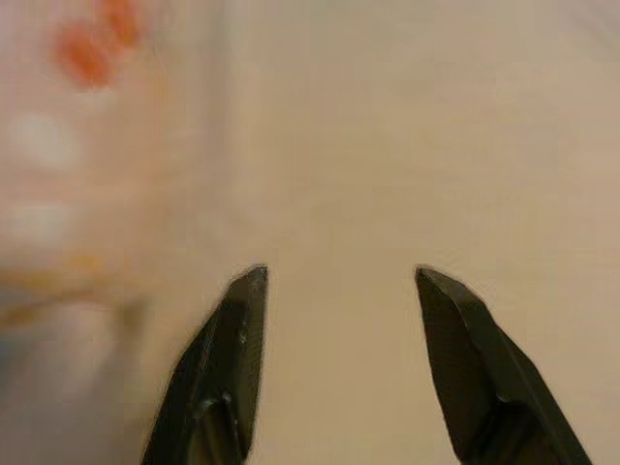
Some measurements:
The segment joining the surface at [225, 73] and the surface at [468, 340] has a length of 24.6 cm.
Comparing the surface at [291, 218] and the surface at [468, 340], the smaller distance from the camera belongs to the surface at [468, 340].
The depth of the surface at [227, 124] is 24.4 cm.
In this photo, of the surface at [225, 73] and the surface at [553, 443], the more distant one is the surface at [225, 73].
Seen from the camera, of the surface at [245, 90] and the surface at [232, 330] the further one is the surface at [245, 90].
